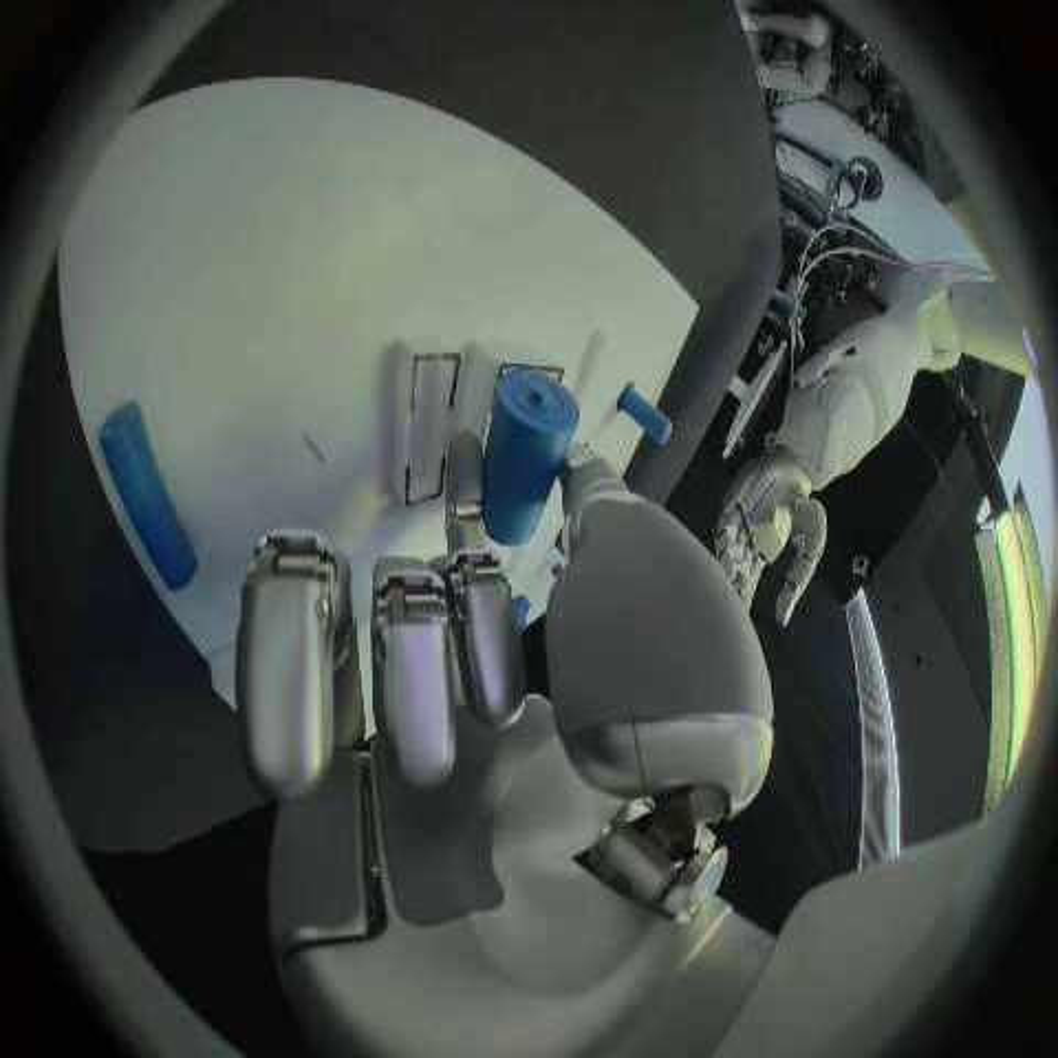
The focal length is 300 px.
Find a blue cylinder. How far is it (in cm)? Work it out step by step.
Pixel: (651, 419)
Edge pixels: (622, 391), (668, 438)
Apparent size = √((668 − 622)² + (438 − 391)²) = 66 px
Physical size ≈ 4.3 cm
Depth = focal length × physical size / apparent size = 300 × 4.3 / 66 = 19.5 cm
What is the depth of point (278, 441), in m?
0.080
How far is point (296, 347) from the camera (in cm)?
6.9
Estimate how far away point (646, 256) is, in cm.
14.3
